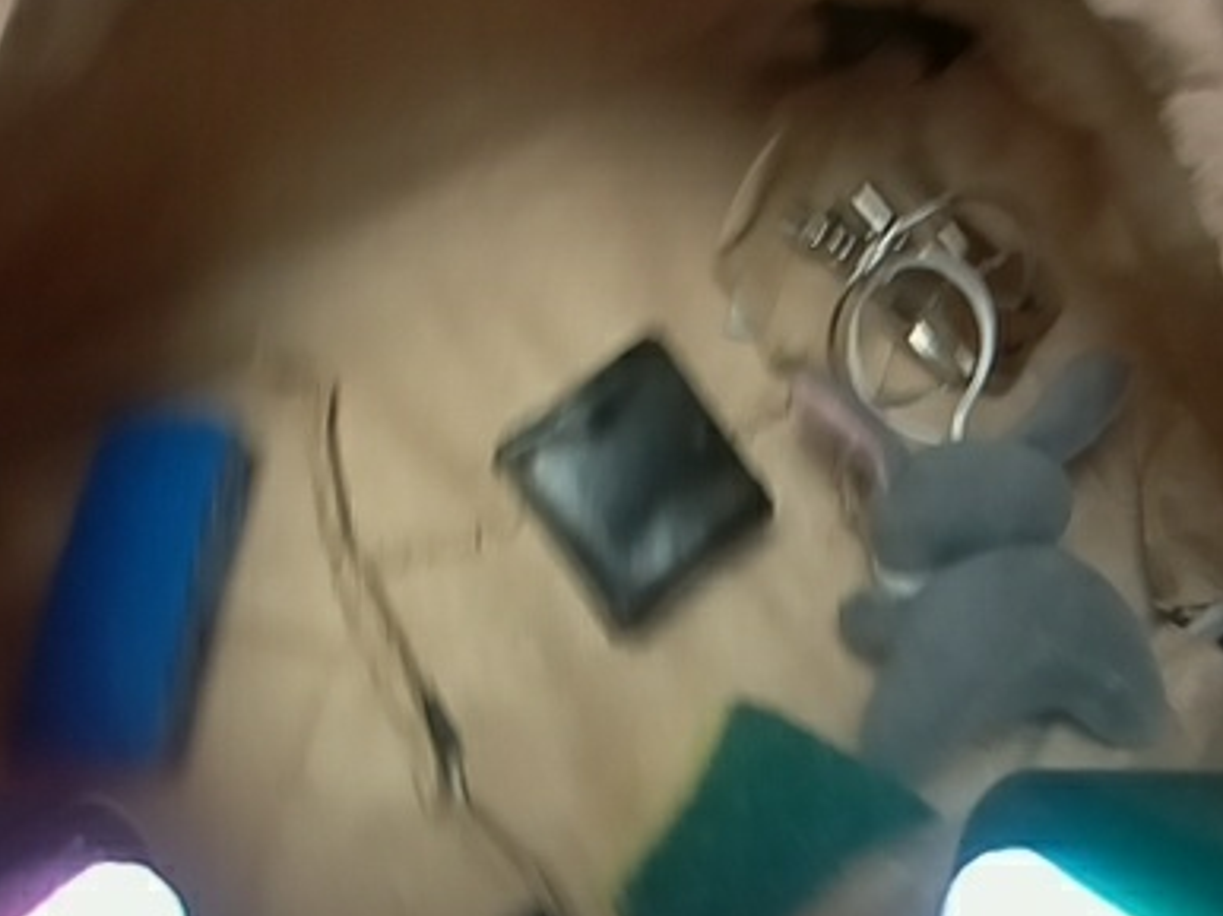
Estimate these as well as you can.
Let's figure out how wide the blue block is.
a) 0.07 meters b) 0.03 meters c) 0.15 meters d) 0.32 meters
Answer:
b
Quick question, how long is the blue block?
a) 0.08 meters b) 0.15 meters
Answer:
a
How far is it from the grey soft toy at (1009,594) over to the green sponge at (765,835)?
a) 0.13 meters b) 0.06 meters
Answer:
b
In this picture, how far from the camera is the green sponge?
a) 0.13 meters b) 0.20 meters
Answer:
b
